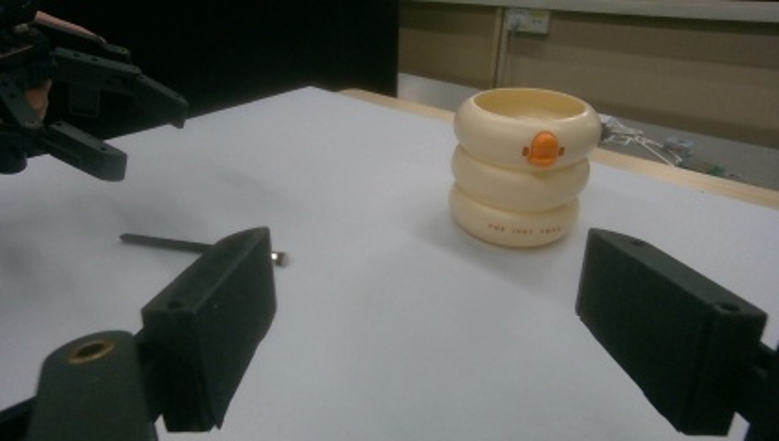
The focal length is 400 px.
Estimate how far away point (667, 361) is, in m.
0.08
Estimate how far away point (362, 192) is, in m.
0.39
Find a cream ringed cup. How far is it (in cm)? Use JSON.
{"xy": [522, 166], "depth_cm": 26.8}
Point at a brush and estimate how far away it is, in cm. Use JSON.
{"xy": [169, 243], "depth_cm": 32.4}
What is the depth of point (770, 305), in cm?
25.5
